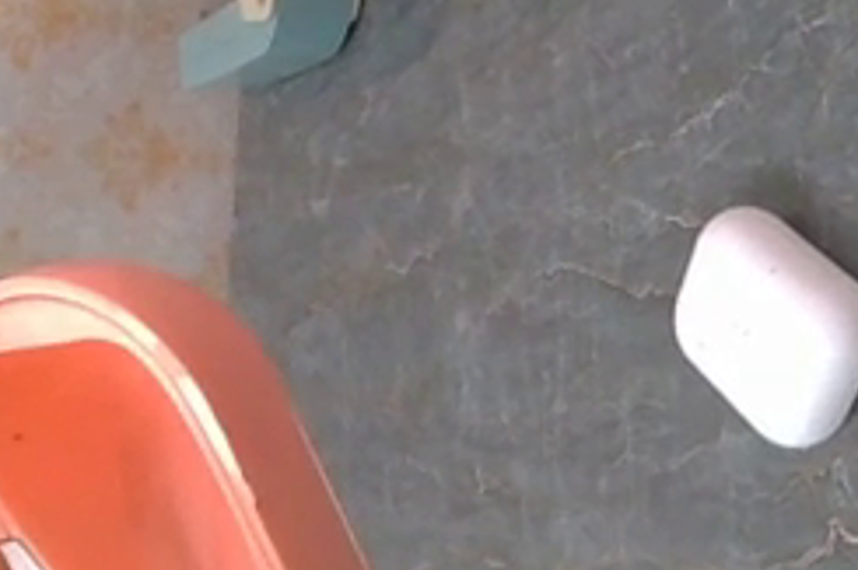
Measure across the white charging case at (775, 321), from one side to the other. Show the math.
Actual size ≈ 4.1 cm
Edge pixels: (721, 389), (824, 261)
Size in the image = √((824 − 721)² + (389 − 261)²) = 164 px
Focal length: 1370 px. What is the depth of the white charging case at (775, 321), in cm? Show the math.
Distance = focal length × actual size ÷ size in the image = 1370 × 4.1 ÷ 164 = 34.2 cm
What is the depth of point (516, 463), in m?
0.460
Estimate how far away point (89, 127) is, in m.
0.737
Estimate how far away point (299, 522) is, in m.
0.097
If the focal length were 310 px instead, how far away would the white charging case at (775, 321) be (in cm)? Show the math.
Distance = focal length × actual size ÷ size in the image = 310 × 4.1 ÷ 164 = 7.8 cm
